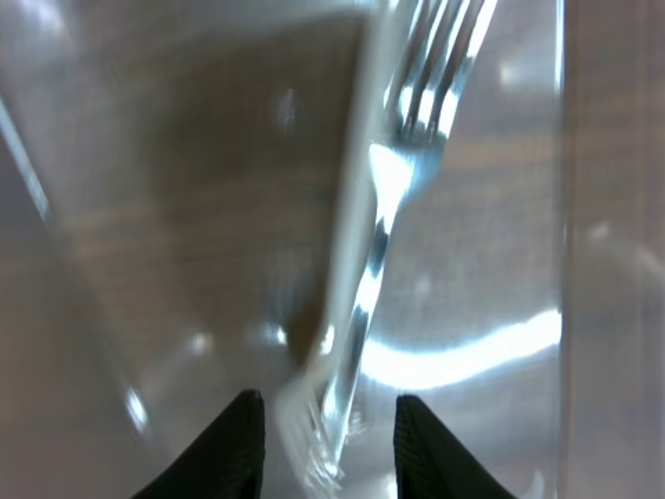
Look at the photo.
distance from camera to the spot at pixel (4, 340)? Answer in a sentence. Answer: The z-distance from the camera to the spot at pixel (4, 340) is 6.3 inches.
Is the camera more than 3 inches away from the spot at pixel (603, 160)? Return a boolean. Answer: True
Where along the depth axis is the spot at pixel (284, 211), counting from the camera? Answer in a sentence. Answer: Seen from the camera, the spot at pixel (284, 211) lies at a depth of 5.6 inches.
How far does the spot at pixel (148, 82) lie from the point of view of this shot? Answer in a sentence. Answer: The spot at pixel (148, 82) appears at a camera distance of 5.0 inches.
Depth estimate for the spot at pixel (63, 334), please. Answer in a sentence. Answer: From the lens, the spot at pixel (63, 334) is about 6.3 inches away.
